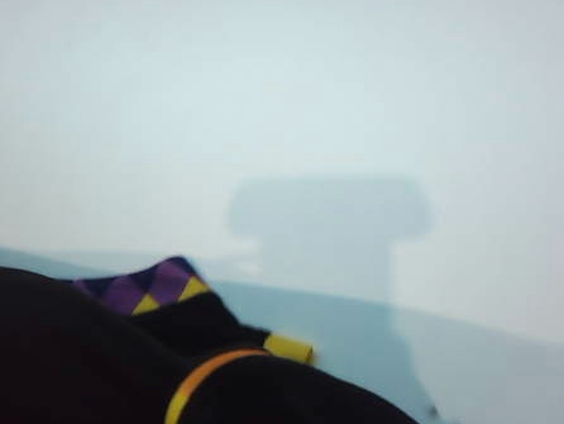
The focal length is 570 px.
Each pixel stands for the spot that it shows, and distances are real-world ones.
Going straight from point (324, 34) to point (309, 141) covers 5.4 centimetres.
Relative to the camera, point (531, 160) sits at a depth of 22.2 centimetres.
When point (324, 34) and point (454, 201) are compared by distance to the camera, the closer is point (454, 201).
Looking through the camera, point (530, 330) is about 20.6 centimetres away.
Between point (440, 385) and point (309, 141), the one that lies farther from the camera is point (309, 141).
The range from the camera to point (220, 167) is 28.6 centimetres.
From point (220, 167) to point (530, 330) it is 15.7 centimetres.
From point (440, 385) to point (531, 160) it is 9.2 centimetres.
